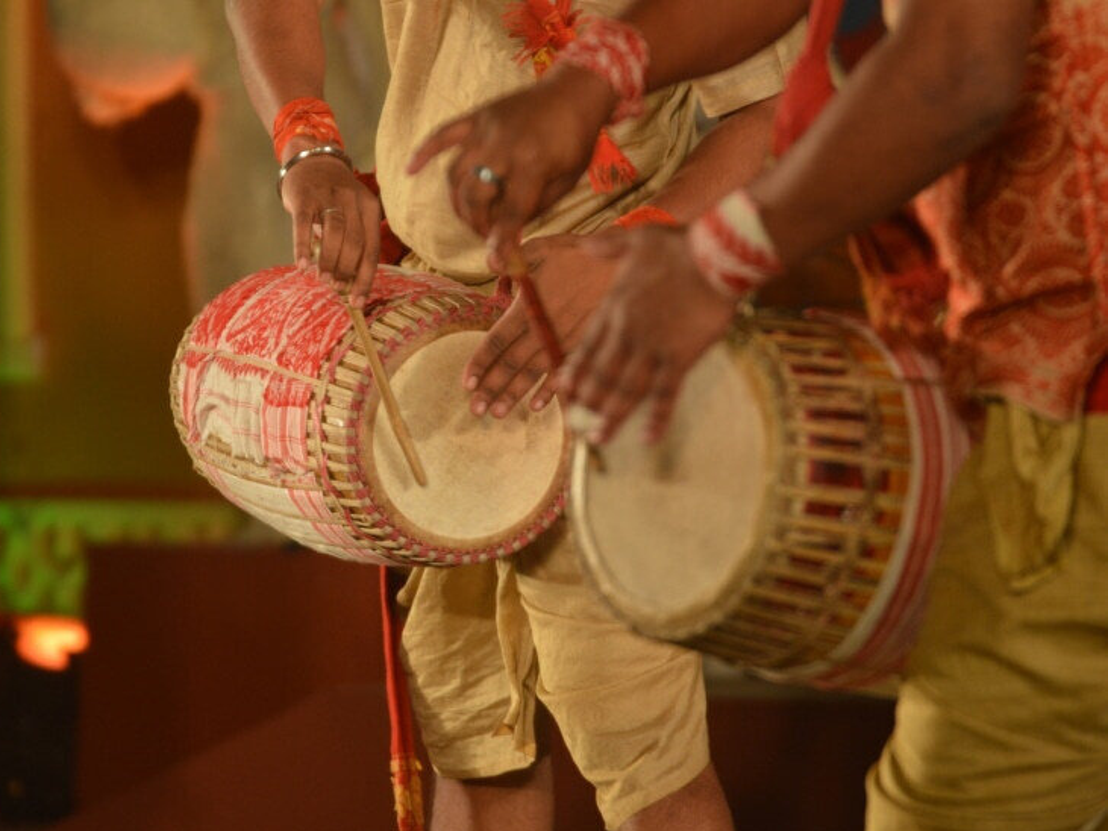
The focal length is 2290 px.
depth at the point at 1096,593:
1.56 m
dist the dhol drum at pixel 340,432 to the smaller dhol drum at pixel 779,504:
0.52 m
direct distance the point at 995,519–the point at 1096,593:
0.08 m
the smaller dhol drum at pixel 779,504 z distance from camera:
1.55 m
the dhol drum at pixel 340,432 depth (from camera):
1.96 m
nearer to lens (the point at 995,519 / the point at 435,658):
the point at 995,519
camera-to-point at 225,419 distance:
2.12 m
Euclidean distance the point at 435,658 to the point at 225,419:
0.45 m
